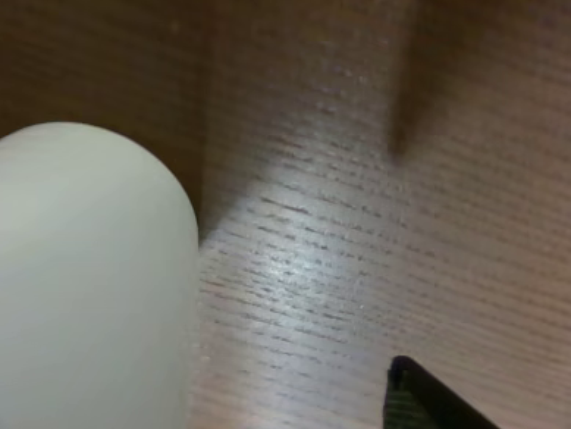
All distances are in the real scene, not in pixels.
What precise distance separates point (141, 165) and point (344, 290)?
0.066m

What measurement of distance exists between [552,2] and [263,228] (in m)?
0.078

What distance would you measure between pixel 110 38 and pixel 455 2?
70 mm

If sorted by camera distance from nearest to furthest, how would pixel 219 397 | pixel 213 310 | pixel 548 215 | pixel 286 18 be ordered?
pixel 286 18
pixel 548 215
pixel 213 310
pixel 219 397

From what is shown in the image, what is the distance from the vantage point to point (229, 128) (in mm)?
109

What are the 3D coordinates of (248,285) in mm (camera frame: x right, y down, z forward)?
(-11, 20, 137)

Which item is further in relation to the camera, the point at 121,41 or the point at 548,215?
the point at 548,215

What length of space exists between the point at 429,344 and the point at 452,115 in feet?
0.243

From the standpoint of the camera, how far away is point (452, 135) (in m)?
0.109

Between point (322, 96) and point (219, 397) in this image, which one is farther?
point (219, 397)

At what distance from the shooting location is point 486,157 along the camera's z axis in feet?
0.369

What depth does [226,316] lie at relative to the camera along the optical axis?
0.144 metres

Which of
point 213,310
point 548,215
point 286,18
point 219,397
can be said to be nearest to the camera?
point 286,18

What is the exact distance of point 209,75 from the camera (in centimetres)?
10.2

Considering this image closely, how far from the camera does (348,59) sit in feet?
0.329

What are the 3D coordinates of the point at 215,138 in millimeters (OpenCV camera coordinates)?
(-17, -18, 111)

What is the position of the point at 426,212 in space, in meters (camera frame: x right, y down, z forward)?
(0.034, -0.001, 0.121)

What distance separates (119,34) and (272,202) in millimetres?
52

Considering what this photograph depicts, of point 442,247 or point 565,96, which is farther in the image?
point 442,247

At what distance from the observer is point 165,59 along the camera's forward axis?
3.96 inches

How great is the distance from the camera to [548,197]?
11.8cm

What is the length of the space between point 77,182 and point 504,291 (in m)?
0.113

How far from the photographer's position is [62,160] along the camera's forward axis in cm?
9.2
